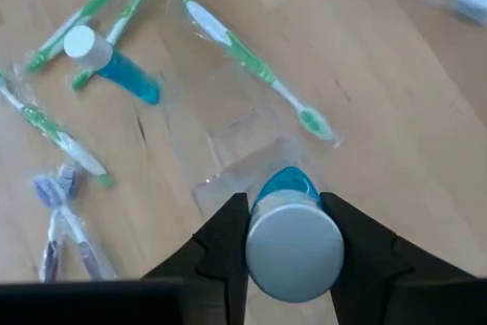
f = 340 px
- teleop here, will the small bottle at (87, 47) fit between the pads at 4 cm open?
- Yes.
- What's the depth to the green toothbrush at (52, 131)?
- About 30.5 cm.
- Along the viewing direction, how far away is the small bottle at (87, 47)?
- About 21.5 cm.
